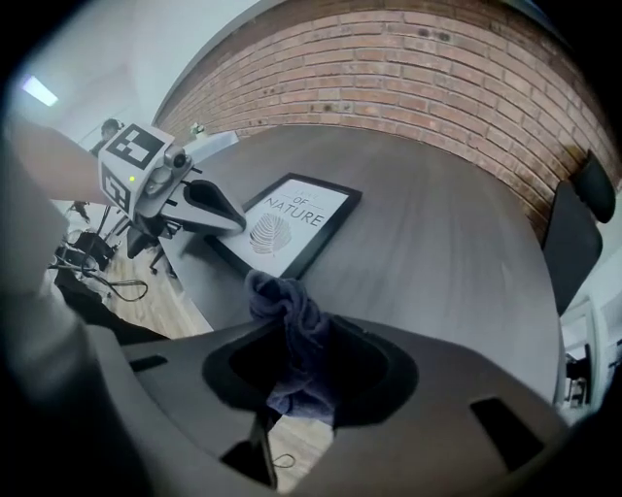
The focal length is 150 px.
From the viewpoint of this shot, is the bunched cloth at (x=290, y=324) under 7 inches away? Answer: yes
So which is further, the spot at (x=341, y=115) or the spot at (x=320, y=356)? Answer: the spot at (x=341, y=115)
Judging from the image, how far is the bunched cloth at (x=290, y=324) from the spot at (x=312, y=122)? Answer: 35.0 inches
How far from the camera would you say the spot at (x=312, y=122) is? Answer: 25.1 inches
Depth reading at the spot at (x=182, y=280)? Answer: 6.5 inches
